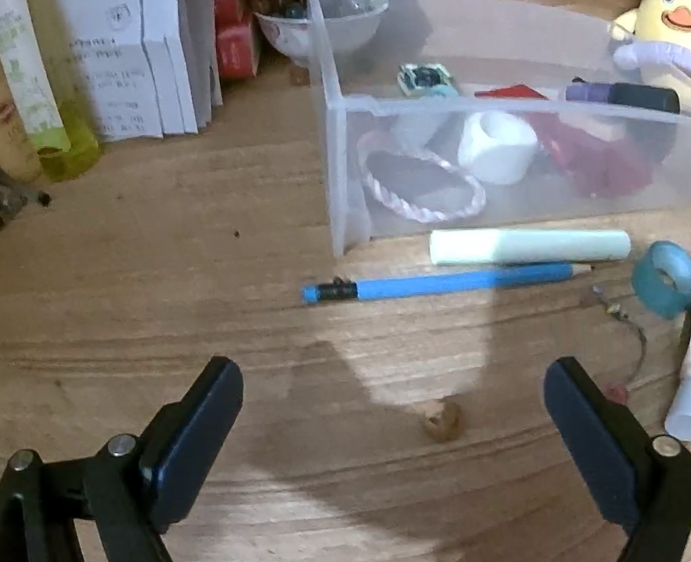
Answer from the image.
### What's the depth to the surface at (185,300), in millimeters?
171 millimeters

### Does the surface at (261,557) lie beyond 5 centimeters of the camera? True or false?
True

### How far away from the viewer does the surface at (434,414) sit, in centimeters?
14.1 centimeters

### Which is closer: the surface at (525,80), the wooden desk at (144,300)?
The wooden desk at (144,300)

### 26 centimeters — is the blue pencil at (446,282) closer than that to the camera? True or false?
True

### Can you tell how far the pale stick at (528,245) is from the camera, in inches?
6.7 inches

